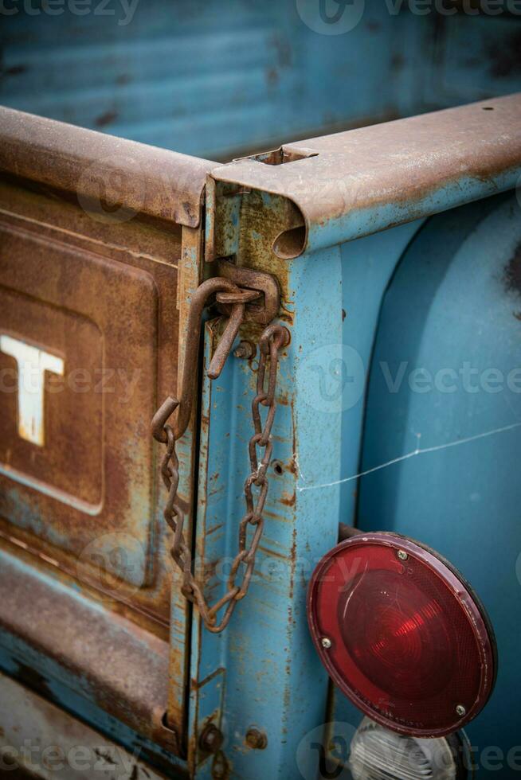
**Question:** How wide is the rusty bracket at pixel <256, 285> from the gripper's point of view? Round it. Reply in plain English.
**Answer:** Around 5 centimeters across.

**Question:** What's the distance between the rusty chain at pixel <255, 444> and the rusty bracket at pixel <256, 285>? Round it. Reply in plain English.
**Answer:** Around 10 centimeters, point to point.

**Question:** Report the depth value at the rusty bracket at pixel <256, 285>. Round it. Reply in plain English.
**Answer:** Around 92 centimeters.

